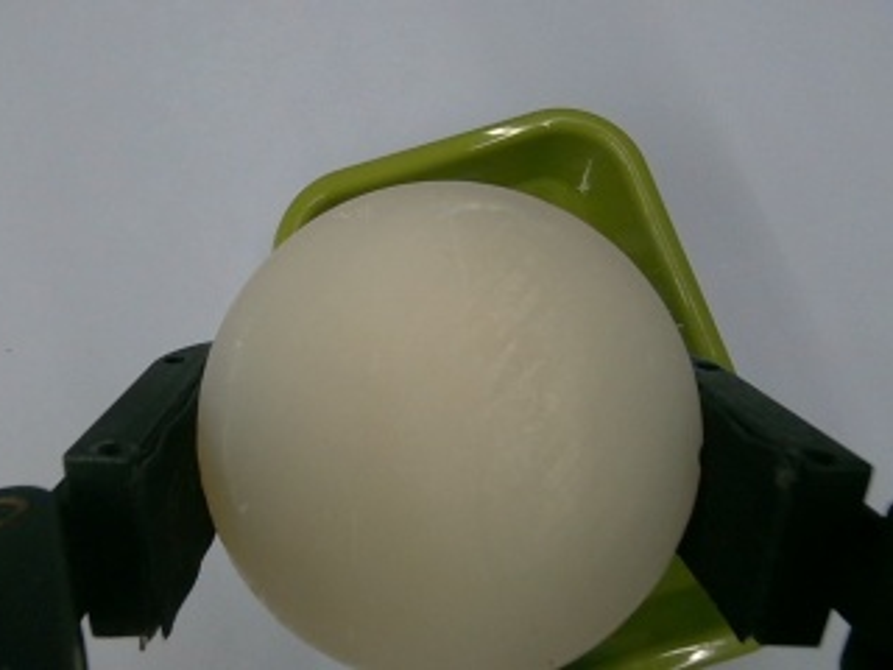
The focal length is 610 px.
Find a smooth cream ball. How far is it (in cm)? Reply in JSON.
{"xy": [450, 406], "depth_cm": 6.8}
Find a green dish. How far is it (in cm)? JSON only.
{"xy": [556, 154], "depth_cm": 15.4}
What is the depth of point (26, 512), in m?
0.065
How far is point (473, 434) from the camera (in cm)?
6.8
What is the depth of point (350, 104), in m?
0.192
